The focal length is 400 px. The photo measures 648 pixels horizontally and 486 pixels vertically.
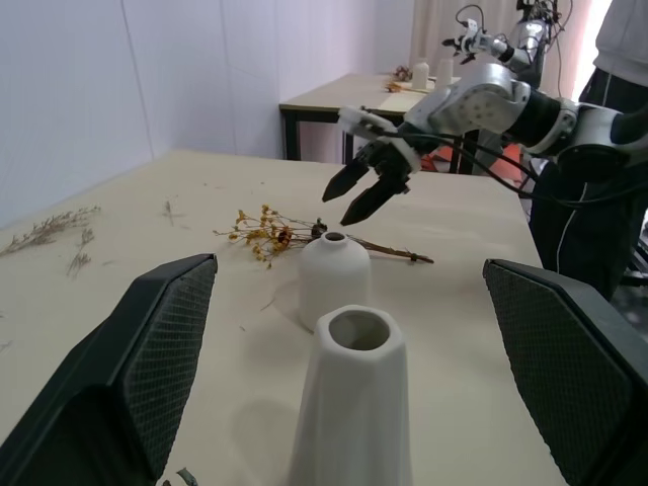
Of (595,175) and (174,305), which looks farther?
(595,175)

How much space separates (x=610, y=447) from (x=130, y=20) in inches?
43.04

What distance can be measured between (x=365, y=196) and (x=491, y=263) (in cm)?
38.1

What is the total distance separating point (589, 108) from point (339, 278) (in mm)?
329

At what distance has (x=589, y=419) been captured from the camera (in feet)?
0.209

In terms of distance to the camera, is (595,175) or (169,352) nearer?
(169,352)

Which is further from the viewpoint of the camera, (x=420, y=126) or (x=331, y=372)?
(x=420, y=126)

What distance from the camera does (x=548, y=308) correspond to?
0.075 meters

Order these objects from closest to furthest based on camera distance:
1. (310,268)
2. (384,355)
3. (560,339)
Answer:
(560,339) → (384,355) → (310,268)

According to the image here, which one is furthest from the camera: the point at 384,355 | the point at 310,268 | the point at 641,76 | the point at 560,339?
the point at 641,76

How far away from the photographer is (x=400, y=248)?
0.548m

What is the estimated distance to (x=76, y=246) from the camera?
0.587 m

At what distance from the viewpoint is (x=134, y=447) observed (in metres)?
0.063

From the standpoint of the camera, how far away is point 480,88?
1.356ft

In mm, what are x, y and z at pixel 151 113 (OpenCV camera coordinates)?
(-437, -329, 1005)

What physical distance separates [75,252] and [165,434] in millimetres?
595

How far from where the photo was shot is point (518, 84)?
420mm

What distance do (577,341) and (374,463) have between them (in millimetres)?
154

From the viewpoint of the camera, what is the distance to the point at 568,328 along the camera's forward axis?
69mm

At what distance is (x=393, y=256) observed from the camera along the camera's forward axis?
20.82 inches

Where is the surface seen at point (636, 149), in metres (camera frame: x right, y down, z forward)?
(0.311, -0.094, 0.390)

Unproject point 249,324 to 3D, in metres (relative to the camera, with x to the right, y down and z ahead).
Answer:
(-0.077, 0.085, 0.418)
